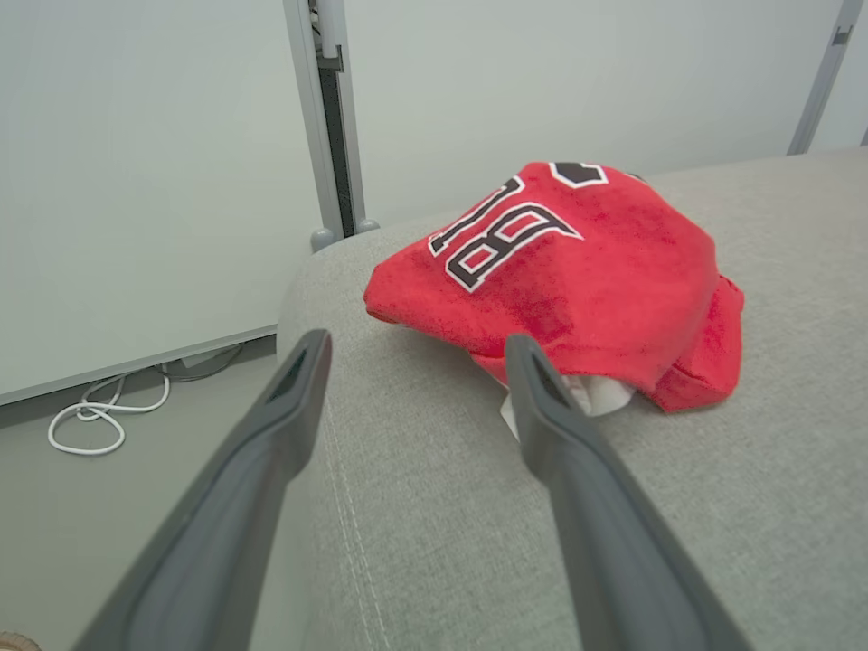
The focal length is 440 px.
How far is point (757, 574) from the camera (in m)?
0.161
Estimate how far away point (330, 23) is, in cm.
57.0
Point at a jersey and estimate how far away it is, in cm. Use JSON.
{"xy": [570, 270], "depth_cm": 17.8}
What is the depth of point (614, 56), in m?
0.724
